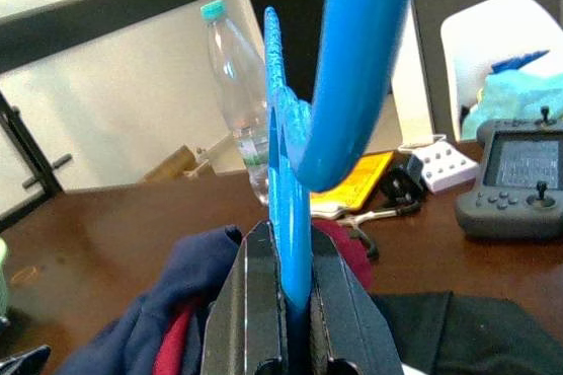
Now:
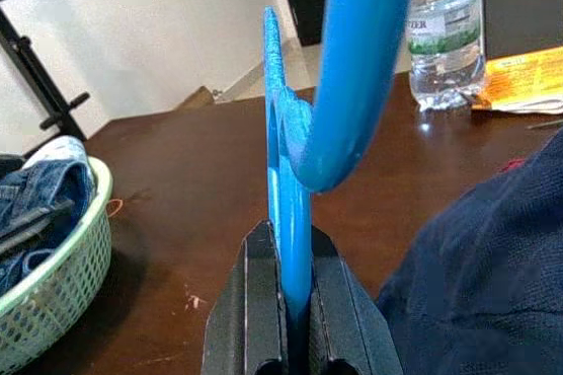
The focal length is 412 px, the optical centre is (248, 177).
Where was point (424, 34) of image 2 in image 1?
[243, 157]
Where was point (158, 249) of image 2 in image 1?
[34, 316]
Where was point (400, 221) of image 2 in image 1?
hidden
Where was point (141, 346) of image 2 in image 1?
out of view
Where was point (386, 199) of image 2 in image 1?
hidden
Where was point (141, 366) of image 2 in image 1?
out of view
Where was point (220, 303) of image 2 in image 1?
on the gripper
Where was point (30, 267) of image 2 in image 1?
out of view
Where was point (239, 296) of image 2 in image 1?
on the gripper
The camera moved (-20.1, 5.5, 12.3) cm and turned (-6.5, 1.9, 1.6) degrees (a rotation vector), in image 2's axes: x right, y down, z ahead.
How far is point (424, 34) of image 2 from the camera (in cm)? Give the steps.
In image 1: (243, 157)
Lens distortion: small
Corrected for the turn = (243, 157) rotated by (6.5, -1.9, -1.6) degrees = (228, 110)
Shift in x = 228 − 424 = -196 px
Pixels from centre = 228 − 248 = -20 px
Depth = (focal length × move right − pixels from centre × move ahead) ÷ shift = (412 × (-20.1) − (-20) × 12.3) ÷ (-196) = (-8281.2 − (-246)) ÷ (-196) = -8035.2 ÷ (-196) = 41.0 cm
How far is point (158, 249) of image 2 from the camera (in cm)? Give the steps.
In image 1: (34, 316)
Lens distortion: small
Corrected for the turn = (34, 316) rotated by (6.5, -1.9, -1.6) degrees = (27, 274)
Shift in x = 27 − 158 = -131 px
Pixels from centre = 27 − 248 = -221 px
Depth = (focal length × move right − pixels from centre × move ahead) ÷ shift = (412 × (-20.1) − (-221) × 12.3) ÷ (-131) = (-8281.2 − (-2718.3)) ÷ (-131) = -5562.9 ÷ (-131) = 42.5 cm
